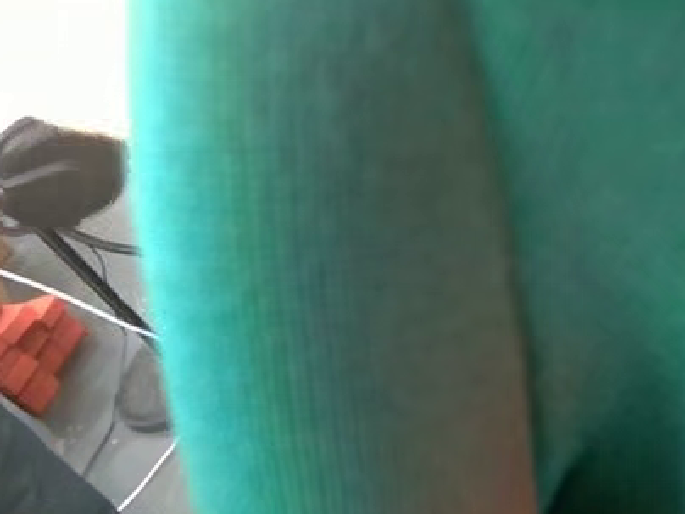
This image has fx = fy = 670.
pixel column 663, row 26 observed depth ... 5.4 cm
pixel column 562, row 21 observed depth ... 5.4 cm
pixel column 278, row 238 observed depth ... 5.1 cm
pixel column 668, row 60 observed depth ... 5.4 cm
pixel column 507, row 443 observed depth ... 5.6 cm
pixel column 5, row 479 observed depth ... 75.6 cm
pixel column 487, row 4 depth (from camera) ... 5.3 cm
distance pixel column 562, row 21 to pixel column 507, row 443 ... 3.5 cm
